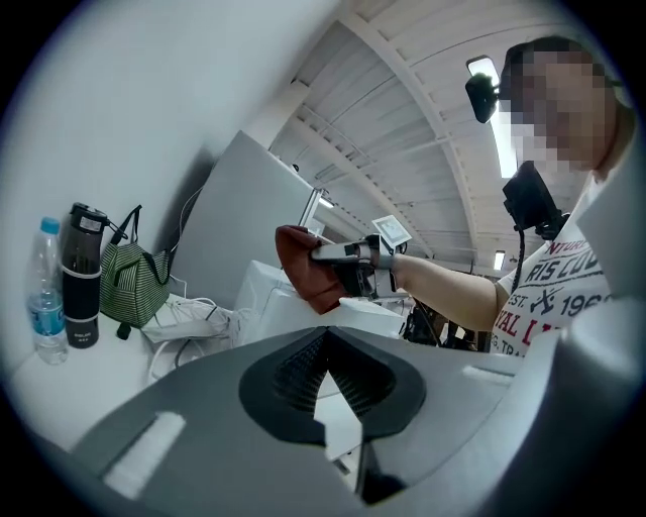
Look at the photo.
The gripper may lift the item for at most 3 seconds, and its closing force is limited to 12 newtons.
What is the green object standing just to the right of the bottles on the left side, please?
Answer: A handbag
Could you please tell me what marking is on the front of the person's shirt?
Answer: The white shirt has printed lettering in dark and red colours.
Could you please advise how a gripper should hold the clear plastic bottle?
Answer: Grip it gently around the middle and keep it upright, as thin plastic can be crushed easily.
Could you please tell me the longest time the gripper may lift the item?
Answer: The gripper may lift the item for at most 3 seconds.
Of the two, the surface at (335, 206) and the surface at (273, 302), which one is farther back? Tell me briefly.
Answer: That's the surface at (335, 206).
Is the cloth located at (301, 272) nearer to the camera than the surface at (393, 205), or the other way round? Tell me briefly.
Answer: The nearer one is the cloth located at (301, 272).
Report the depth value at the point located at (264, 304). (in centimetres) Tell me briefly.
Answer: The point located at (264, 304) sits about 23 centimeters away.
